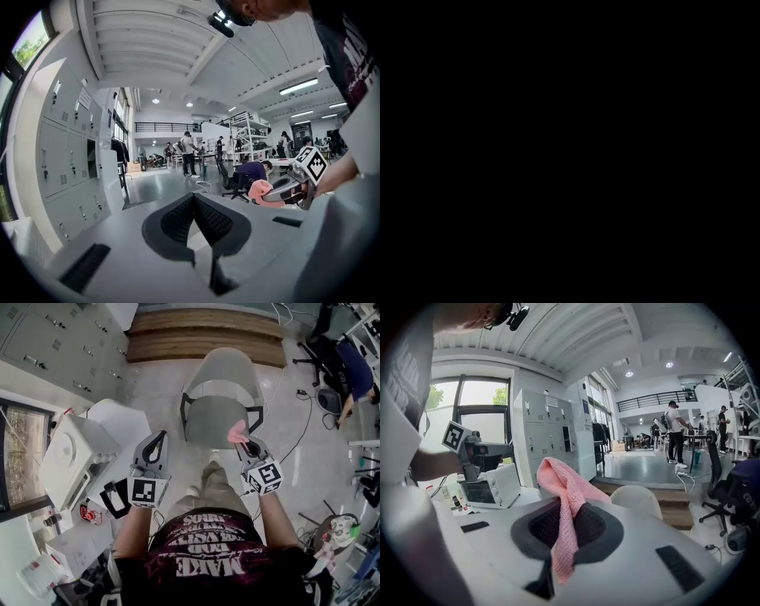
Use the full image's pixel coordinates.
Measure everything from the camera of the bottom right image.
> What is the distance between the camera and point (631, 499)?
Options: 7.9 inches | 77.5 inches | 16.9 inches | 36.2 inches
16.9 inches
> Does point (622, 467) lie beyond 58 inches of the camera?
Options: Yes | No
Yes
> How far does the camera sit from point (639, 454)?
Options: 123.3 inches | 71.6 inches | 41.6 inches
123.3 inches
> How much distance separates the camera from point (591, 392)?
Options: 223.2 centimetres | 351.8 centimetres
351.8 centimetres
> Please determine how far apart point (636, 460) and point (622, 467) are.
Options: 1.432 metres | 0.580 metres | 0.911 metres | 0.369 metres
0.911 metres
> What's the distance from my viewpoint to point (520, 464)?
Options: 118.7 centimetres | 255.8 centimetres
118.7 centimetres
